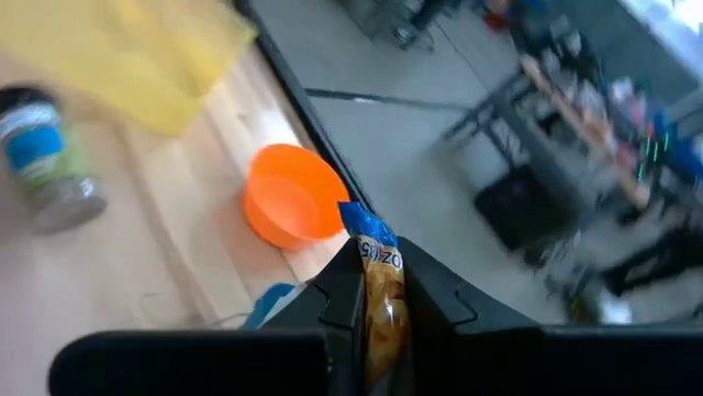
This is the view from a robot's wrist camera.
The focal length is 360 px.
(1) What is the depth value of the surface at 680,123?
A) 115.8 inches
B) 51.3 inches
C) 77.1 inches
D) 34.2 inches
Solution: A
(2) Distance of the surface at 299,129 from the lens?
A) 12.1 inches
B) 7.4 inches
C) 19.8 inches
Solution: C
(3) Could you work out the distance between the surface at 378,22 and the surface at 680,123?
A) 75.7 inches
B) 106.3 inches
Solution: B
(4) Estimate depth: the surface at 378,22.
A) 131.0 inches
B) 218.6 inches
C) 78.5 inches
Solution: A
